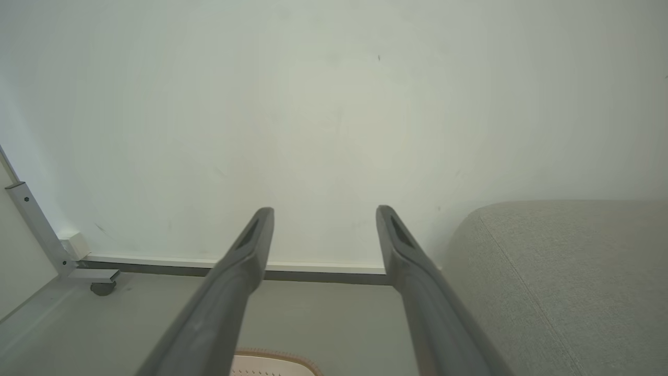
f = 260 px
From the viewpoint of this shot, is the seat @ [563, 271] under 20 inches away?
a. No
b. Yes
b.
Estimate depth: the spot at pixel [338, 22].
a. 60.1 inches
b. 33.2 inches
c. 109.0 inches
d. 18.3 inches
d.
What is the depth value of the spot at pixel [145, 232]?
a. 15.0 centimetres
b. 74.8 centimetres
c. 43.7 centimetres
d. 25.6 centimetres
b.
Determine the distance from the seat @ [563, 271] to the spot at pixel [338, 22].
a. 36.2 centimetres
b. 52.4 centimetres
b.
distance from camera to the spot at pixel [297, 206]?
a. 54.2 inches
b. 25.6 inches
b.
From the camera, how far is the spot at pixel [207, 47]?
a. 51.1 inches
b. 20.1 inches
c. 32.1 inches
b.
